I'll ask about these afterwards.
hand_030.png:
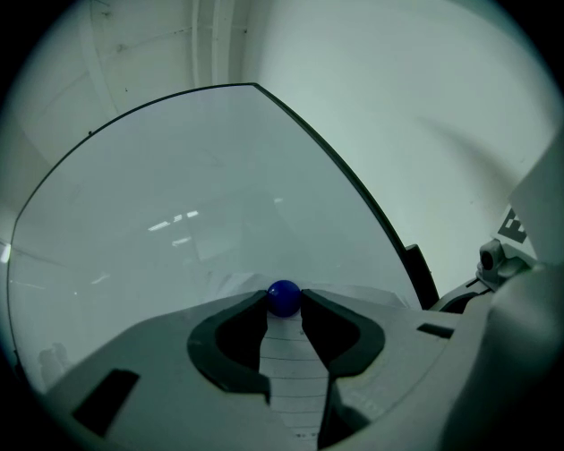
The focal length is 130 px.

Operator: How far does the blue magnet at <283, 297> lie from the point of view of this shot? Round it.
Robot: 10 cm
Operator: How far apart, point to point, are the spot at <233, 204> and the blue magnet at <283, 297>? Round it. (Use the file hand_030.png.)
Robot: 10 cm
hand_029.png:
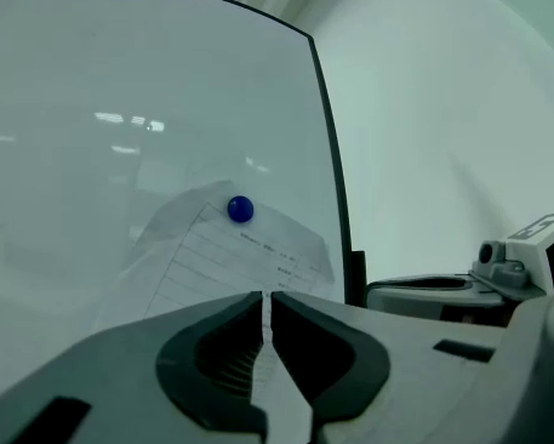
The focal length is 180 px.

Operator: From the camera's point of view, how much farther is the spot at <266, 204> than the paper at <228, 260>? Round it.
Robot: 3 cm
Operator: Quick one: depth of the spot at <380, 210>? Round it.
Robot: 31 cm
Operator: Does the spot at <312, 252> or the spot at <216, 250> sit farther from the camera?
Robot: the spot at <312, 252>
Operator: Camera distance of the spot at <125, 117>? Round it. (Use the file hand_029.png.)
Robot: 15 cm
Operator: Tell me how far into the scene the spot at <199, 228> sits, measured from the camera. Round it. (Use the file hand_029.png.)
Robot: 18 cm
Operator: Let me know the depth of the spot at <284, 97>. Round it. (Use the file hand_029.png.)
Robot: 27 cm
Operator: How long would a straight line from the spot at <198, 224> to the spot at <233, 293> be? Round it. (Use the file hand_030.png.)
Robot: 7 cm
